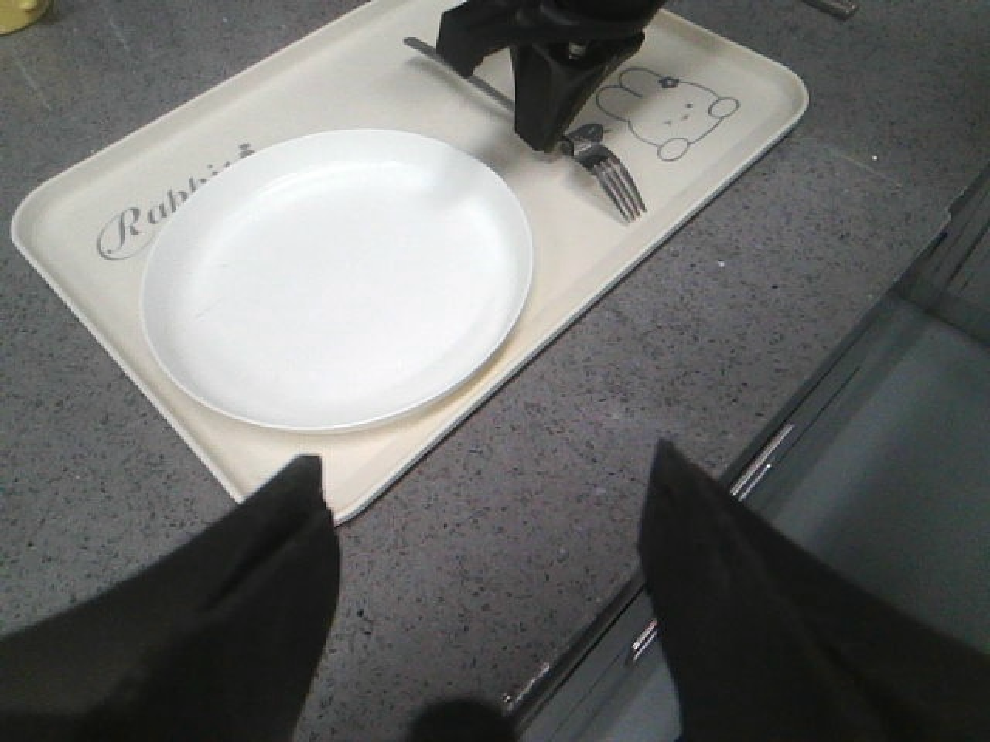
Query: What's the depth of the plate at (345, 274) in this frame? Use inches. Just the number.
Result: 14.7
Query: What does the plate at (345, 274) measure across? Use inches. Just the number.
Result: 7.1
Query: What distance separates the shiny silver fork at (582, 146) from the plate at (345, 274)? Use inches. Just the number.
Result: 5.9
